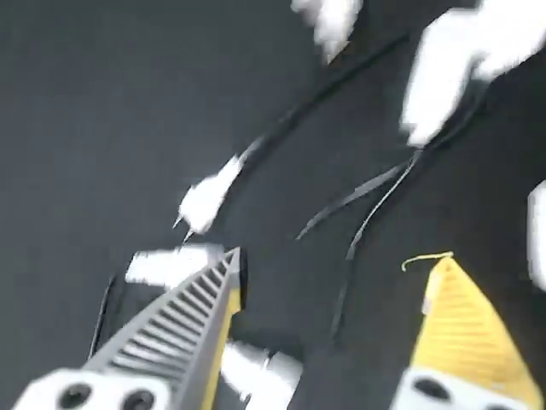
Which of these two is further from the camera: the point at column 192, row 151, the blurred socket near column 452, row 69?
The point at column 192, row 151
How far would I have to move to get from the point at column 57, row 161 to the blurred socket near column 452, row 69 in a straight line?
Roughly 34.5 centimetres
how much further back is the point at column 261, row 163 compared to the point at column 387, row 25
Roughly 3.9 centimetres
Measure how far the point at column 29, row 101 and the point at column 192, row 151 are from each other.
Roughly 19.7 centimetres
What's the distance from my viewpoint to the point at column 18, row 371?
Roughly 39.2 centimetres
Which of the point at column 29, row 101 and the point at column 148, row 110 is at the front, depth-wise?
The point at column 148, row 110
